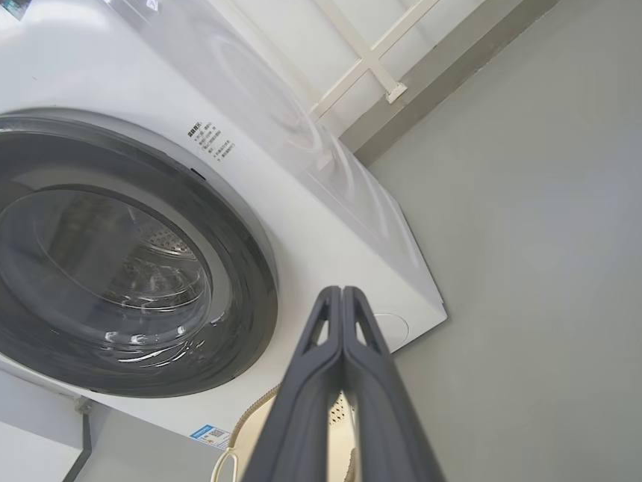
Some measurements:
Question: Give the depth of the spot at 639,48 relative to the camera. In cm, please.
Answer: Around 66.3 cm.

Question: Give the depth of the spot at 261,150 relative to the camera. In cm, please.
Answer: Around 41.8 cm.

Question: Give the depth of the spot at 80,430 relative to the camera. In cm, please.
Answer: Around 159.8 cm.

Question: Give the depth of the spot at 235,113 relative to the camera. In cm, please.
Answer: Around 41.6 cm.

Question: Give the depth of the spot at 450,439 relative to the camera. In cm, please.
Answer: Around 49.6 cm.

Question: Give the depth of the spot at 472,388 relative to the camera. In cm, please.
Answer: Around 51.6 cm.

